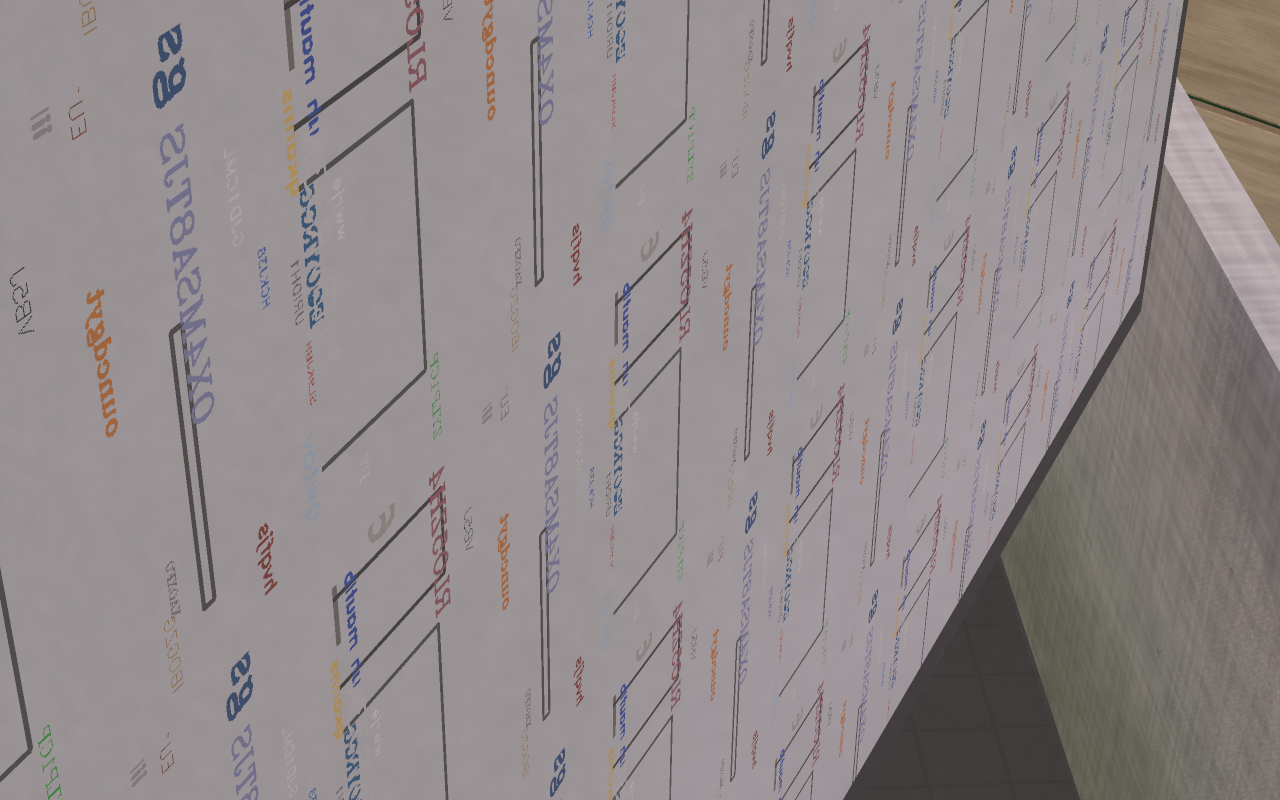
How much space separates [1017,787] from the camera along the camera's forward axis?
0.66 m

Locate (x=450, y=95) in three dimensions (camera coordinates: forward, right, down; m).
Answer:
(0.235, -0.020, -0.031)

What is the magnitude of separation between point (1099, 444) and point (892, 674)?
327 mm

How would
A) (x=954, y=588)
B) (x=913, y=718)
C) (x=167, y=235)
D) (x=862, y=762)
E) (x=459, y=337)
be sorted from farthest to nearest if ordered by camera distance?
(x=913, y=718) > (x=954, y=588) > (x=862, y=762) > (x=459, y=337) > (x=167, y=235)

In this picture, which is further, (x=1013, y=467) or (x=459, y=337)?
(x=1013, y=467)

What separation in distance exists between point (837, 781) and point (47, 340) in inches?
11.89

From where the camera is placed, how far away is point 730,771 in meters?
0.39

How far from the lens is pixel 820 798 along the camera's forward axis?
1.480ft

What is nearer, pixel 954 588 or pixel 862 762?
pixel 862 762

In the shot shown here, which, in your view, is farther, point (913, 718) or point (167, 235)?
point (913, 718)

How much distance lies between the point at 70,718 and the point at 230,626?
0.03 meters

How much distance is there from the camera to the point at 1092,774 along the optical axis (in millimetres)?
810

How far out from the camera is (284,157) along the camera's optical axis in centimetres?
20.9

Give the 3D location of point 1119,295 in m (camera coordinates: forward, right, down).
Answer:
(0.612, 0.129, -0.028)

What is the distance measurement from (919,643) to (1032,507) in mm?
404

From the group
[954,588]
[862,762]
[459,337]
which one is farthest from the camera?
[954,588]

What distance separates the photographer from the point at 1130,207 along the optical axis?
1.952 ft

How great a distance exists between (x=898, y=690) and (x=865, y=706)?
0.083ft

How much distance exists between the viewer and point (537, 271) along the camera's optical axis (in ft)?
0.87

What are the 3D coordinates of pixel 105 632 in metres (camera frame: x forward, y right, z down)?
(0.201, -0.047, 0.020)

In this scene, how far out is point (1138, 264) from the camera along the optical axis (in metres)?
0.63

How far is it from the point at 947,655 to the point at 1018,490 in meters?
0.16

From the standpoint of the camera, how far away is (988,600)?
2.389ft
